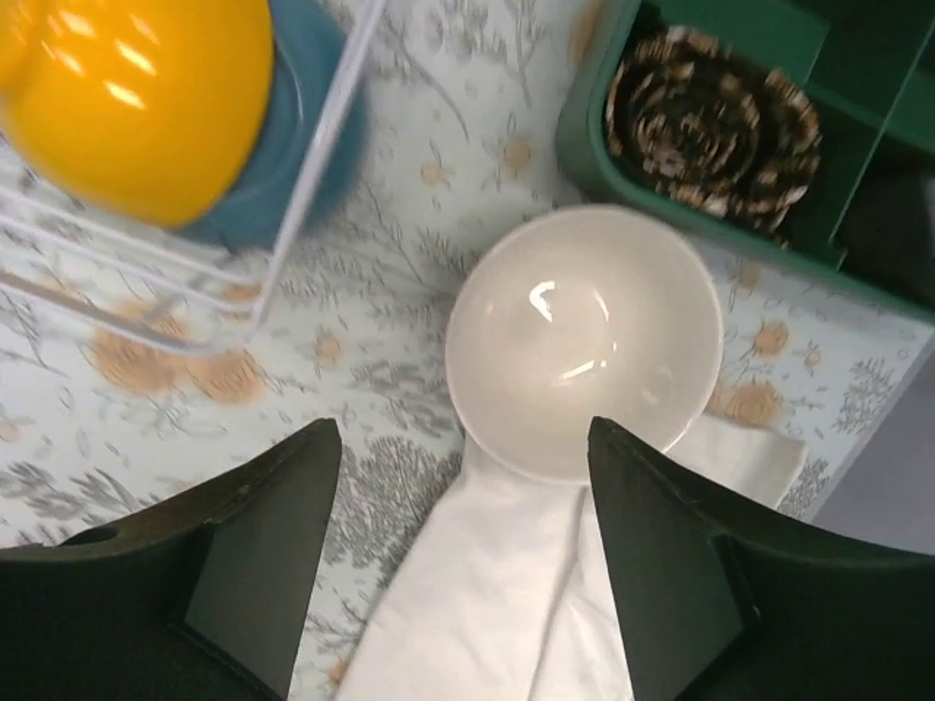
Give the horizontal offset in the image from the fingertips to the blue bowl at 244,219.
8.5 cm to the left
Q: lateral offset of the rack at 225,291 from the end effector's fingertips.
11.5 cm to the left
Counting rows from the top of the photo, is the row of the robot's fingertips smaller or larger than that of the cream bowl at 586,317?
Larger
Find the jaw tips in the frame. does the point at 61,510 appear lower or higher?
Lower
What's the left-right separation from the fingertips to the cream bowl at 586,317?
6.2 cm to the right
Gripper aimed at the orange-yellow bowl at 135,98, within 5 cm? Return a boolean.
False
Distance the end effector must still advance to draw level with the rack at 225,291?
11.7 cm
